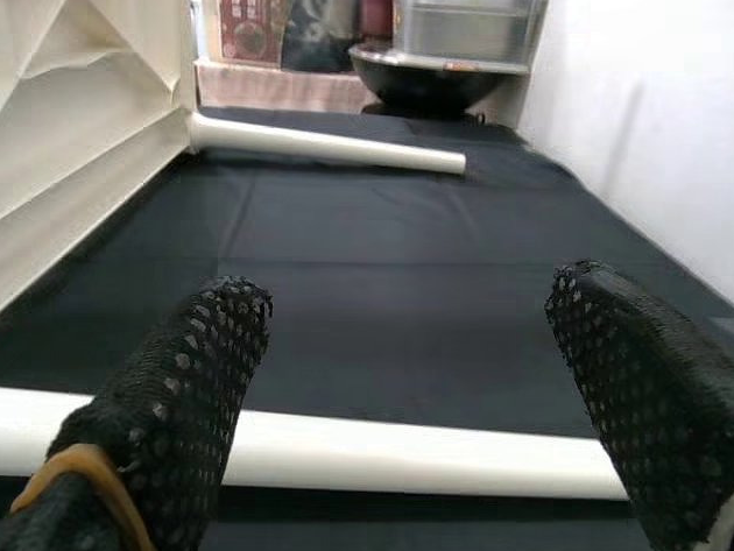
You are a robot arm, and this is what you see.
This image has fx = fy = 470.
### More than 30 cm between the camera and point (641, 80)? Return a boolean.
True

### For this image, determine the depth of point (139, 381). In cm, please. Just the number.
6.2

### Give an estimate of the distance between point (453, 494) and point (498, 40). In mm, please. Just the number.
916

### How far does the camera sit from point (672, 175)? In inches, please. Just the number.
19.9

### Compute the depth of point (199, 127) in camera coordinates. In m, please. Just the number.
0.591

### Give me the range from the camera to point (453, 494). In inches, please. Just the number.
8.8

